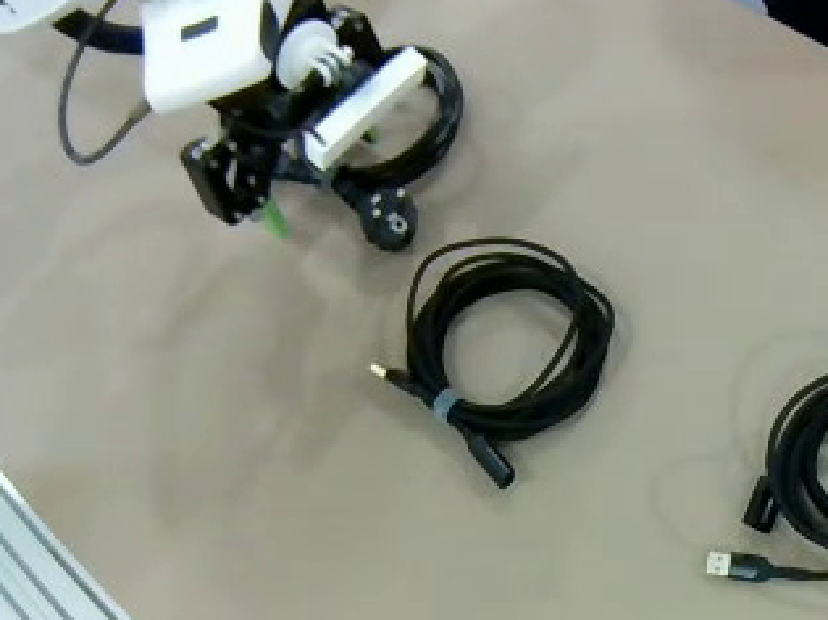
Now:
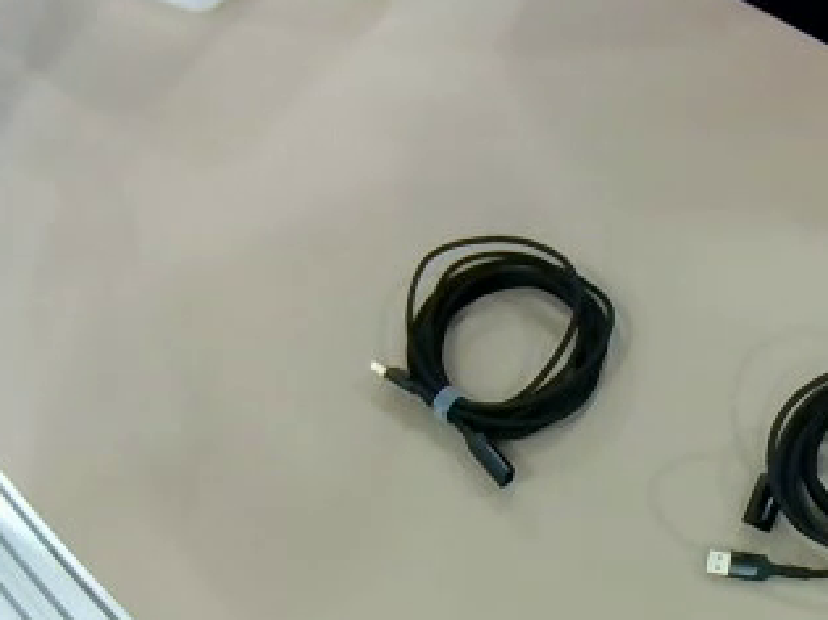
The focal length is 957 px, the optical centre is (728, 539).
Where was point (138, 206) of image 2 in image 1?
[138, 207]
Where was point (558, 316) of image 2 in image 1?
[558, 318]
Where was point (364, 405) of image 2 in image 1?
[364, 407]
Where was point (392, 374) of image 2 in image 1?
[393, 376]
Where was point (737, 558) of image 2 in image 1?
[736, 559]
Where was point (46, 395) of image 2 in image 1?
[46, 396]
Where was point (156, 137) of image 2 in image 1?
[157, 139]
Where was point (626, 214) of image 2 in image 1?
[627, 216]
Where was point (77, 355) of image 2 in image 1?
[78, 357]
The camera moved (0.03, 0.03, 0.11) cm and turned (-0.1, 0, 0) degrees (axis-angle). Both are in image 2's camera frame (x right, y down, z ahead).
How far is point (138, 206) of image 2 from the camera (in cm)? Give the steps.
Same point in image 1: (138, 207)
Lens distortion: too large to triangulate
Depth ≈ 57.5 cm
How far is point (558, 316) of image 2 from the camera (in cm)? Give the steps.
Same point in image 1: (558, 318)
Lens distortion: small
With the camera's turn undone = (558, 318) rotated by (0.1, 0, 0) degrees = (558, 316)
Parallax in x = 558 - 558 = 0 px, too small to triangulate
Depth ≈ 56.6 cm
